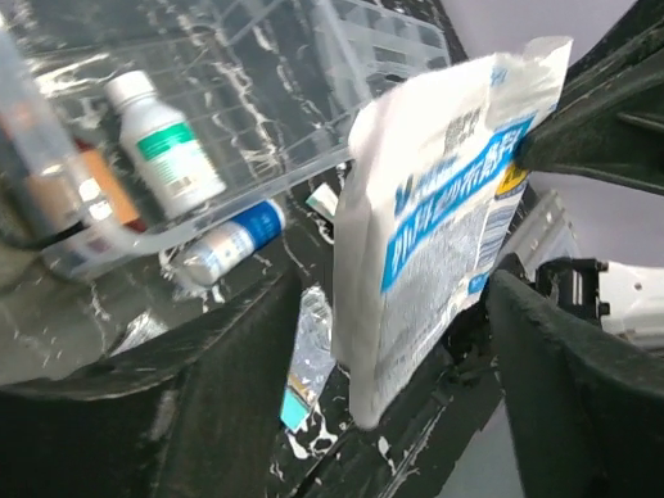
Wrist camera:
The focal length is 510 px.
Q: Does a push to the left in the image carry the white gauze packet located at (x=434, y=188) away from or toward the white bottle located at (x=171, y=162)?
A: Toward
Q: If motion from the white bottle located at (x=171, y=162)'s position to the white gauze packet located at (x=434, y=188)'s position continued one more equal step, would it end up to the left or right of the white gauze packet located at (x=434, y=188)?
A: Right
